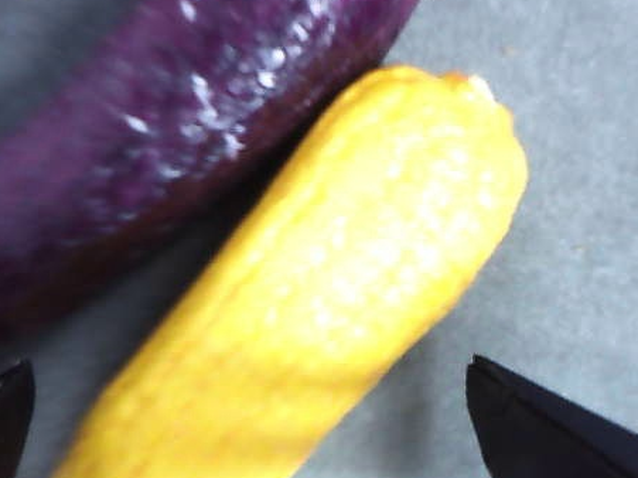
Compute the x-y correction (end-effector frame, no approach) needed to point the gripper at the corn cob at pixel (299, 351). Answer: Right by 0.3 in, up by 0.7 in.
